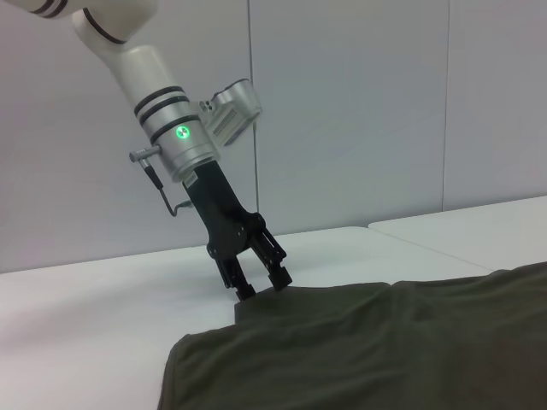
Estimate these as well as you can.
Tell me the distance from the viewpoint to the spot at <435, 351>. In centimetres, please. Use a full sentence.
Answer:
Measured from the camera, the spot at <435, 351> is 43.2 cm away.
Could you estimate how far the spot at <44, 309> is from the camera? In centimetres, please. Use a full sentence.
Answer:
The spot at <44, 309> sits 59.3 cm from the camera.
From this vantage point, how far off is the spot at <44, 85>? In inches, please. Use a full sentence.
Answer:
The range from the camera to the spot at <44, 85> is 28.0 in.
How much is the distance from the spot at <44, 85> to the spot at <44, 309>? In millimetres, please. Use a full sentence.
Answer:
The spot at <44, 85> and the spot at <44, 309> sit about 310 mm from each other.
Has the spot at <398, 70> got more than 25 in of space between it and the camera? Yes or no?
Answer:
yes
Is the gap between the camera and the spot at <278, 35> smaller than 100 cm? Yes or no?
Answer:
yes
